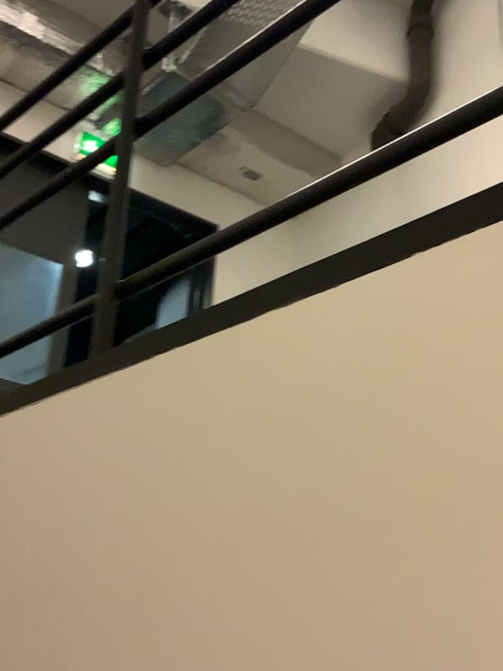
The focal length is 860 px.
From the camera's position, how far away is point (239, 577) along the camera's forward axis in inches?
41.2

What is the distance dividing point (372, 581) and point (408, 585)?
5 cm

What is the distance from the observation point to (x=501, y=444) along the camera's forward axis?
84 centimetres

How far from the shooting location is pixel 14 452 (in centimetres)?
157

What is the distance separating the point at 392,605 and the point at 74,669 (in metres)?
0.56

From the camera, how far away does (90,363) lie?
4.93 feet

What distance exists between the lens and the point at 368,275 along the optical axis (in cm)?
107

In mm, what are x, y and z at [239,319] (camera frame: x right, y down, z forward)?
(-17, -23, 1229)

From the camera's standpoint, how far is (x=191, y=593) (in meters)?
1.10

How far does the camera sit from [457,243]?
3.19 ft

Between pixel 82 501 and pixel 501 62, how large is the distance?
3.71m

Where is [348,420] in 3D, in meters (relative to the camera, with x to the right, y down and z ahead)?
(0.11, 0.10, 1.01)

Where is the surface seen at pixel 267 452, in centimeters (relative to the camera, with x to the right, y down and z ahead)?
(2, 15, 109)

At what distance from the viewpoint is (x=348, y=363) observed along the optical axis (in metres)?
1.04

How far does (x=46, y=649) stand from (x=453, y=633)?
707mm

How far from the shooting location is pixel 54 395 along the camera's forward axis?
5.04 feet
